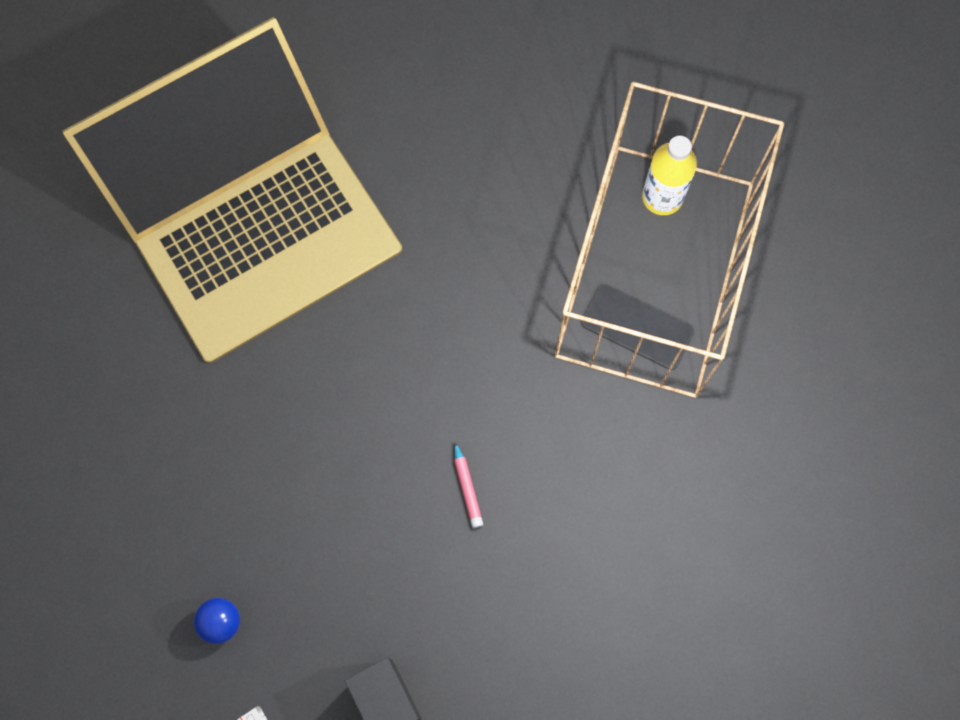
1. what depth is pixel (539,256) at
~1.76 m.
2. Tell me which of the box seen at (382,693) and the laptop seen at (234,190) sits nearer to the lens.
The box.
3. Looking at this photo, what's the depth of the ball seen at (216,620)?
~1.56 m.
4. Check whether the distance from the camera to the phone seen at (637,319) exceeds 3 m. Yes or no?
No.
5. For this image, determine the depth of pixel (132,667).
~1.60 m.
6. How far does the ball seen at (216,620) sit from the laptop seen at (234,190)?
~0.63 m.
